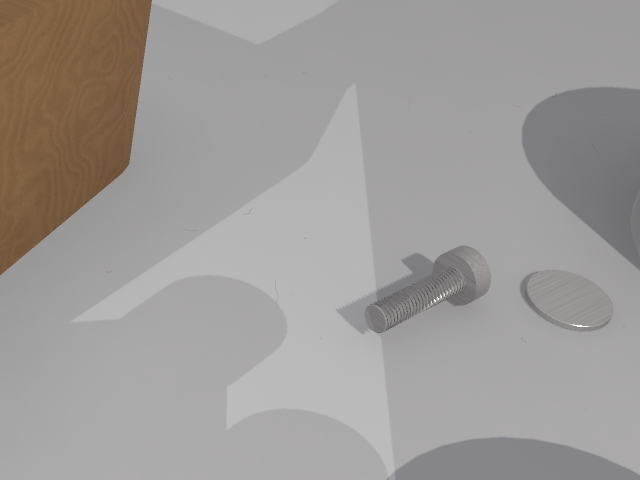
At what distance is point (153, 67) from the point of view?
0.432m

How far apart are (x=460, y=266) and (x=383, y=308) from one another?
0.031 m

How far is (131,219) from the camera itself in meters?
0.362

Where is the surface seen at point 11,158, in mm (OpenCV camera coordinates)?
(-73, -19, 313)

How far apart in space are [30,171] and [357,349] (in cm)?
9.4

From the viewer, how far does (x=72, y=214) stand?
14.10 inches

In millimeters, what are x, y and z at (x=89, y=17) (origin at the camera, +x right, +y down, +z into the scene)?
(-56, -54, 321)

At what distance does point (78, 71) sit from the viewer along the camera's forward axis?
12.88 inches

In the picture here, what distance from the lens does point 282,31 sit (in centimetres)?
47.2

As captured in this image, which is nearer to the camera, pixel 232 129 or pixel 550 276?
pixel 550 276

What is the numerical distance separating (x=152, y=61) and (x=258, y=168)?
0.066 metres

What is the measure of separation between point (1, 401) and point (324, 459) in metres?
0.075

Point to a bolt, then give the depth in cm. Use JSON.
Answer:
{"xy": [447, 283], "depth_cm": 35.0}

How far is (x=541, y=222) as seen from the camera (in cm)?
40.4

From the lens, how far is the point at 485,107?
0.457m

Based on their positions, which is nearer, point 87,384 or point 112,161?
point 87,384

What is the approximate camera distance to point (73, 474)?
0.930ft
